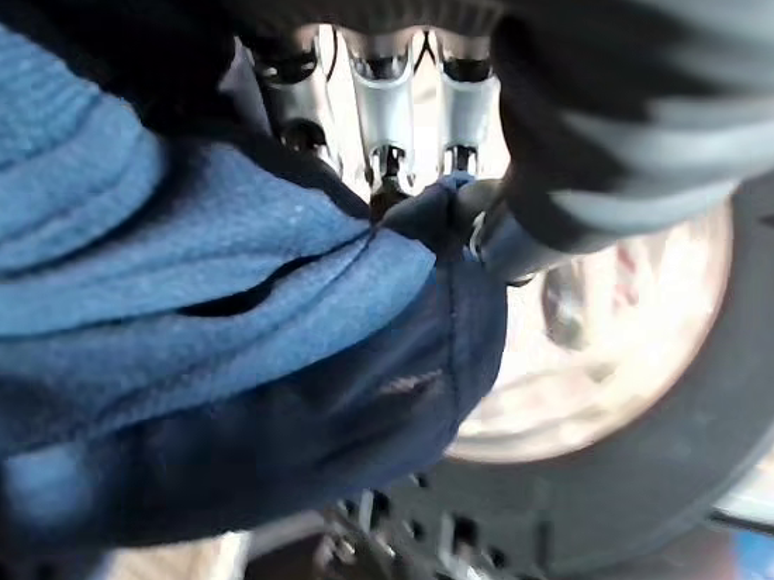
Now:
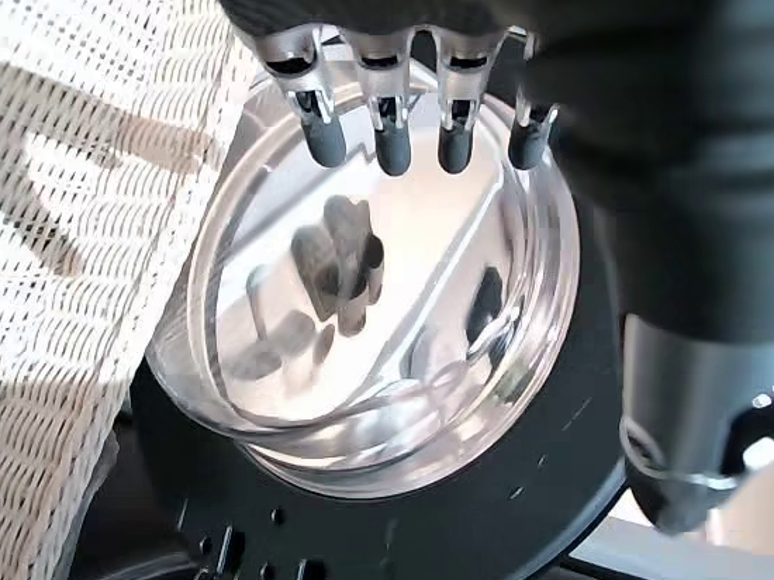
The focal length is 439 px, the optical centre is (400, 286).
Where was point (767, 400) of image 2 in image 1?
moved
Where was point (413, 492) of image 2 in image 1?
[561, 451]
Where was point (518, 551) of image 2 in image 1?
[678, 502]
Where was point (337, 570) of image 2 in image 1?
[486, 525]
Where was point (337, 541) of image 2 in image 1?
[485, 499]
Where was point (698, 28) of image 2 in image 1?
on the gripper
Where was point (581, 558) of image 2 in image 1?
[730, 506]
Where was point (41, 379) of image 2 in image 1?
hidden
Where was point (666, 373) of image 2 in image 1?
on the gripper
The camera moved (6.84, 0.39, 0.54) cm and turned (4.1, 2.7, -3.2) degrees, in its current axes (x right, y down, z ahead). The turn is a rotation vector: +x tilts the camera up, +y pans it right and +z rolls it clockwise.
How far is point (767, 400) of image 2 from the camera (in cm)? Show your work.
In image 1: it moved, so can't triangulate
Depth ≈ 6.3 cm
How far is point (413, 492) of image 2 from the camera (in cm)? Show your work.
In image 1: (561, 451)
Lens distortion: small
With the camera's turn undone = (561, 451) rotated by (-4.1, -2.7, 3.2) degrees = (532, 493)
Shift in x = 532 − 413 = 119 px
Pixels from centre = 532 − 400 = 132 px
Depth = (focal length × move right − pixels from centre × move ahead) / shift = (439 × 6.84 − 132 × 0.54) / 119 = (3002.76 − 71.28) / 119 = 2931.48 / 119 = 24.6 cm
